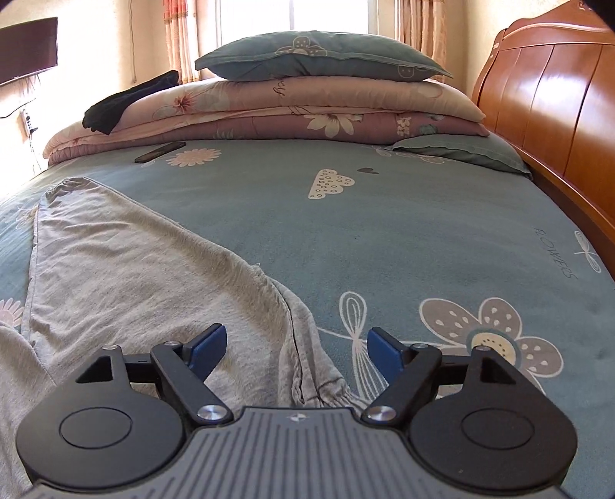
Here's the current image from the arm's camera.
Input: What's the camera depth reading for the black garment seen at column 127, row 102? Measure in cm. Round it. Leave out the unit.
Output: 78
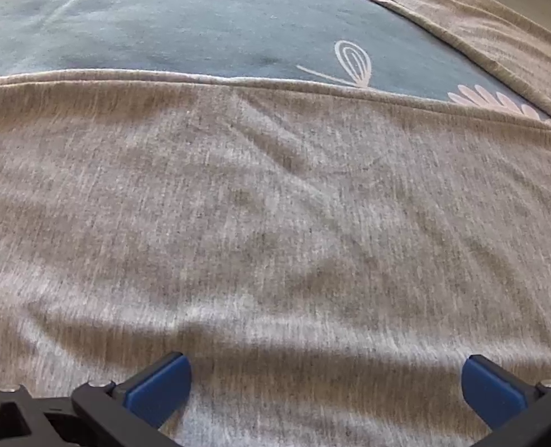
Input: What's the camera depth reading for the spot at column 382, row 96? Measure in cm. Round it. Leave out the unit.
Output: 25
